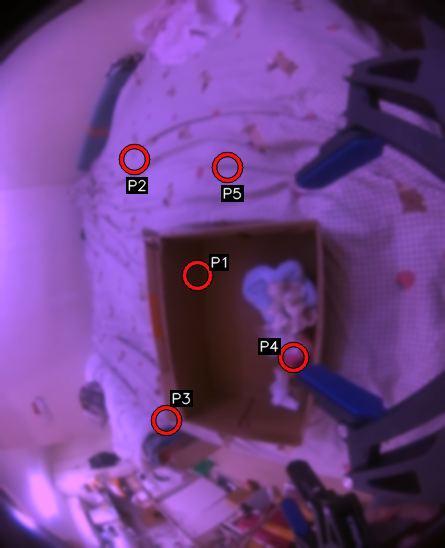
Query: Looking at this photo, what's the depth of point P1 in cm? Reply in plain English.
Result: I'd say 32.2 cm.
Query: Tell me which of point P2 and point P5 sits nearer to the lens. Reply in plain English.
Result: Point P5 is nearer the lens.
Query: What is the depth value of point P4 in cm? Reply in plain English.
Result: Depth: 26.5 cm.
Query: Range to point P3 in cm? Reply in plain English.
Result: Point P3 sits about 54.3 cm away.
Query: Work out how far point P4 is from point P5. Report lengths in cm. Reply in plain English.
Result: That's roughly 31.8 cm.
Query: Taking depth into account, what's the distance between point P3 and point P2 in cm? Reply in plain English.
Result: It comes to 91.3 cm.
